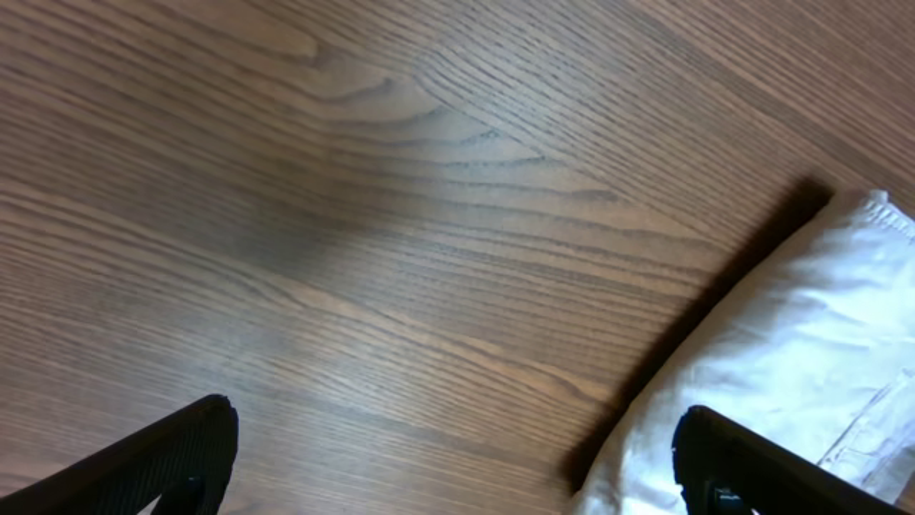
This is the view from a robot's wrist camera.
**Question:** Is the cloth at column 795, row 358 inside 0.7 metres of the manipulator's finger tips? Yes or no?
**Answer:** yes

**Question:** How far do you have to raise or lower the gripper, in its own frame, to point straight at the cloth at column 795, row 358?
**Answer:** 0.117 metres down

